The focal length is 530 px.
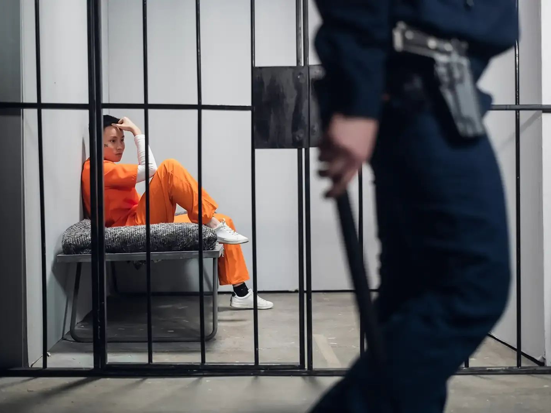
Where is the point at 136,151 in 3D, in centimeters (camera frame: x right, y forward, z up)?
(-97, 373, 39)

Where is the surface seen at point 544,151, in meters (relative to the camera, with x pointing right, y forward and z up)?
(1.04, 2.02, 0.21)

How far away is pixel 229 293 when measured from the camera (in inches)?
147

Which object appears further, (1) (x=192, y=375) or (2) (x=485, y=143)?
(1) (x=192, y=375)

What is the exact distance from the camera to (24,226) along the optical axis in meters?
2.06

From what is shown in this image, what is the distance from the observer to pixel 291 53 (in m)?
3.72

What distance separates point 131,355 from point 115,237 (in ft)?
1.72

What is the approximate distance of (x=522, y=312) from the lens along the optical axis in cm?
226

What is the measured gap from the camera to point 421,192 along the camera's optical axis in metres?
0.72

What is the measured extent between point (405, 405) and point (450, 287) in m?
0.17

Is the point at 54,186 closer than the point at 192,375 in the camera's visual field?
No

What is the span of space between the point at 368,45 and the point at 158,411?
1390mm

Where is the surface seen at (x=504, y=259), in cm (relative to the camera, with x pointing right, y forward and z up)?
(32, 72, -7)

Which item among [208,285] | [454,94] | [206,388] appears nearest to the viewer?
[454,94]

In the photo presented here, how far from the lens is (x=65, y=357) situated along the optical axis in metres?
2.29

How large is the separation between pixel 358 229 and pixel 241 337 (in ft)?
2.72

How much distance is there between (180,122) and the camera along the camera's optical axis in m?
3.68

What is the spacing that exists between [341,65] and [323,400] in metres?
0.46

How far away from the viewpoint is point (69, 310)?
275 centimetres

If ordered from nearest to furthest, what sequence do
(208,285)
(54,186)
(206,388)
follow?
(206,388)
(54,186)
(208,285)

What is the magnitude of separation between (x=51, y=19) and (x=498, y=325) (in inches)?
101

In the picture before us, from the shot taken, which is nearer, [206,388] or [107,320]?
[206,388]

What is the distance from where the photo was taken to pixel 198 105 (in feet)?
6.42
